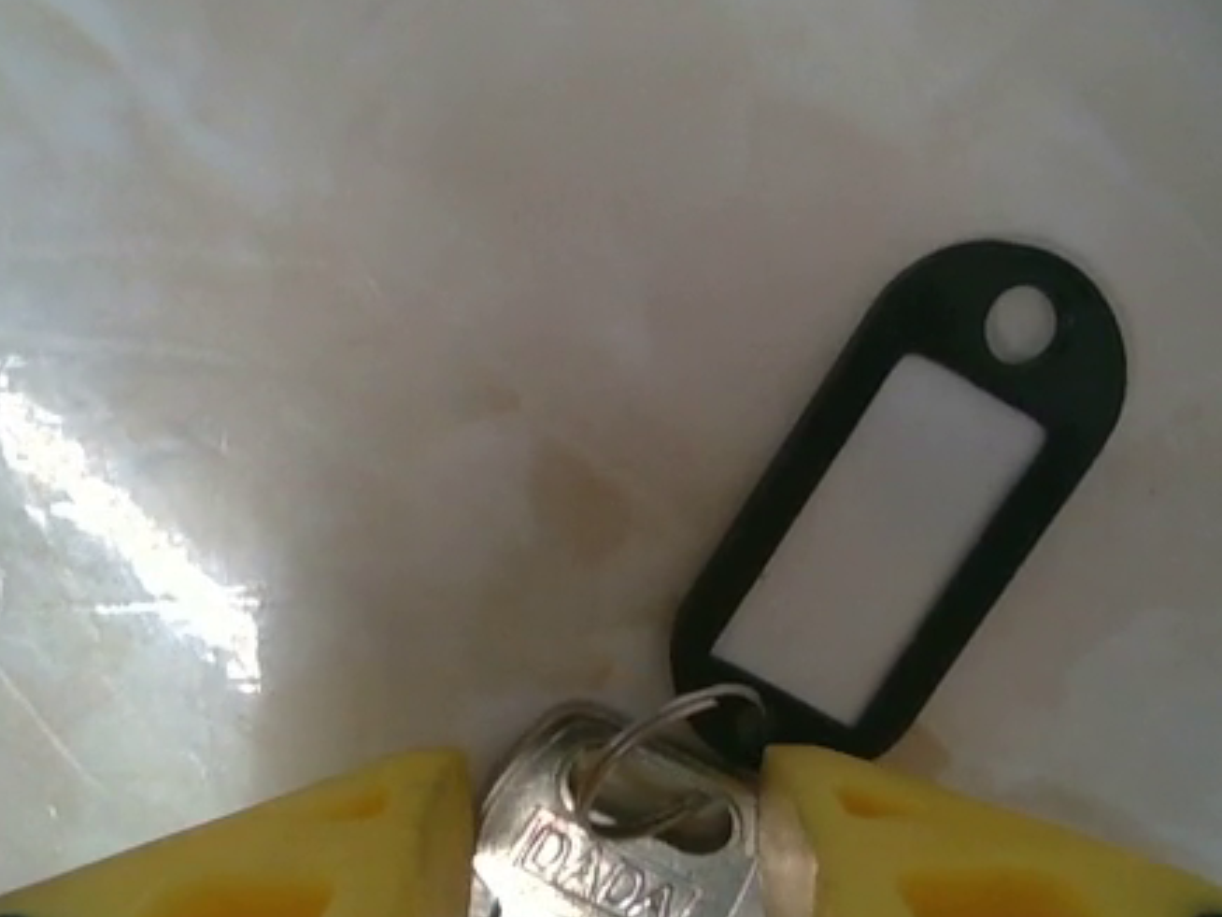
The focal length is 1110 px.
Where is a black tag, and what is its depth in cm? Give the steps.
Position in the image: (889, 511)
Opposite edges: (769, 713), (1064, 259)
Size in pixels = √((1064 - 769)² + (713 - 259)²) = 541 px
Real size ≈ 4.4 cm
Depth = focal length × real size / size in pixels = 1110 × 4.4 / 541 = 9.0 cm
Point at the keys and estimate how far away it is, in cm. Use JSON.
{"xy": [606, 879], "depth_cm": 9.8}
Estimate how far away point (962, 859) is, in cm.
7.0
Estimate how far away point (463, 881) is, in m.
0.091
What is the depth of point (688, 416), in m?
0.089
